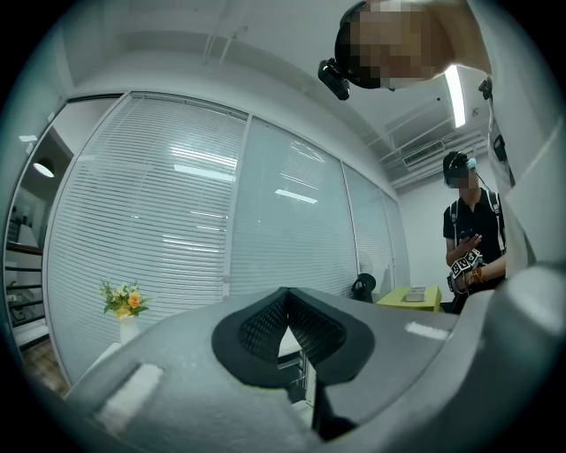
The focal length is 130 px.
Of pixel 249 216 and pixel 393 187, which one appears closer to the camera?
pixel 249 216

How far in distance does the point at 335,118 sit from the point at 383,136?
40.72 inches

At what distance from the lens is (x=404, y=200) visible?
95.57 inches

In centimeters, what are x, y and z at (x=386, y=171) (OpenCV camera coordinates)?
(240.1, -126.9, 258.6)

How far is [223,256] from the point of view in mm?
608

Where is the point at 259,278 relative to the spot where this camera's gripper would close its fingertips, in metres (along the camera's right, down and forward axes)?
(-0.139, 0.229, 0.558)

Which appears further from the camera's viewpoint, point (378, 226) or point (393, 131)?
point (393, 131)

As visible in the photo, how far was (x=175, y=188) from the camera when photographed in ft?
1.86

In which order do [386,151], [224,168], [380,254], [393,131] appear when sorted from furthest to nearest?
1. [386,151]
2. [393,131]
3. [380,254]
4. [224,168]

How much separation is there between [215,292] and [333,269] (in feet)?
2.65

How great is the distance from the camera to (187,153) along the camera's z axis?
633 mm

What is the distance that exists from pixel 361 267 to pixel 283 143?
1330 mm

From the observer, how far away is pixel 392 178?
258.0 cm

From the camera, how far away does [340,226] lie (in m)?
1.11

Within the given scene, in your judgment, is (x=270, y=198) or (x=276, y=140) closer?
(x=270, y=198)

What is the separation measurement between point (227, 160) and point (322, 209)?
2.551 feet

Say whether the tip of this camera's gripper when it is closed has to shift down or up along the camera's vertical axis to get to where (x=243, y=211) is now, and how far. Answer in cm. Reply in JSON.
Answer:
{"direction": "up", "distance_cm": 12.5}

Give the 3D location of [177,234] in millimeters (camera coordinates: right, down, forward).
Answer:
(-503, 48, 528)

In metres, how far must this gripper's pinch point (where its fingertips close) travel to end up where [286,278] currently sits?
0.68

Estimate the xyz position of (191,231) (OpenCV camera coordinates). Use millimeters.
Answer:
(-447, 32, 566)

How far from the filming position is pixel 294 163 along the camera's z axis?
1.03 meters

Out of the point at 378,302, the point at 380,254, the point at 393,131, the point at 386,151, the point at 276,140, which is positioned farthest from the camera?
the point at 386,151

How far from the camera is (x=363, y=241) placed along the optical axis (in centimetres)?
126.3

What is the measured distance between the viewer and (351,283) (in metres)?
1.02

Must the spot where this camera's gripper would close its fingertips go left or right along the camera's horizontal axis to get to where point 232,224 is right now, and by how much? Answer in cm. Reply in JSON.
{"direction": "left", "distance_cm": 27.8}

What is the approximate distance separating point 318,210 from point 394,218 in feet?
6.71

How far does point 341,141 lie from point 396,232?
1783mm
